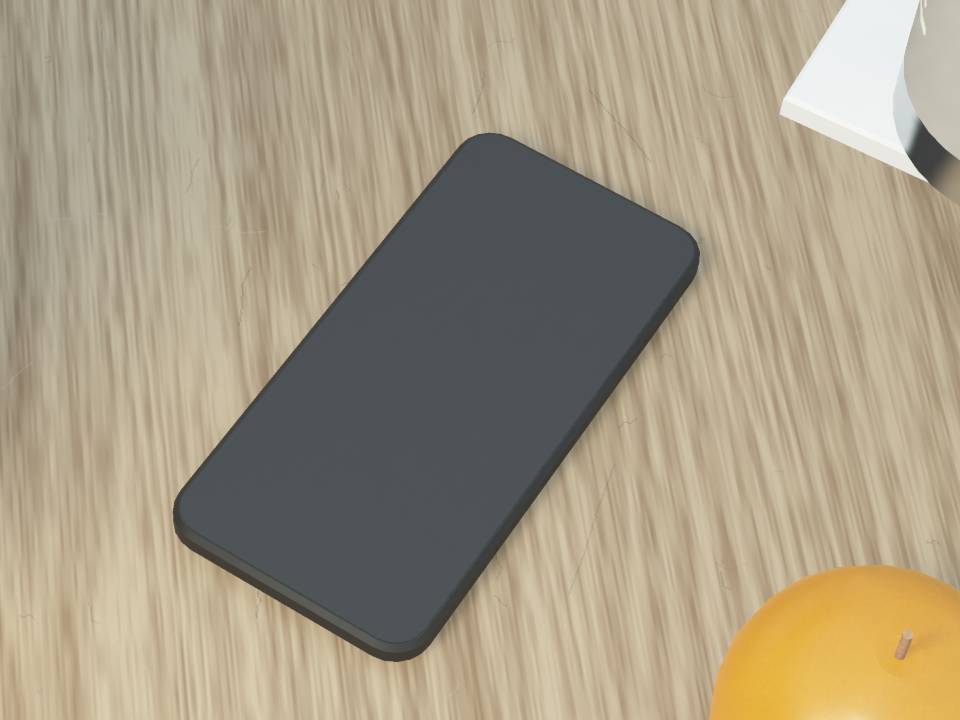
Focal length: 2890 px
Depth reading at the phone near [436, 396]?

77.7 cm

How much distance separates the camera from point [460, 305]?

79.4 cm

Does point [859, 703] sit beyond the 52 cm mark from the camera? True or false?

True

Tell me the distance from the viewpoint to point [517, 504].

76.0 cm

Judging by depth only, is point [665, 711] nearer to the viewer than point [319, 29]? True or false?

True

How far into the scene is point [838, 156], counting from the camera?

84.3 cm

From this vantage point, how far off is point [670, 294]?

80.2 cm

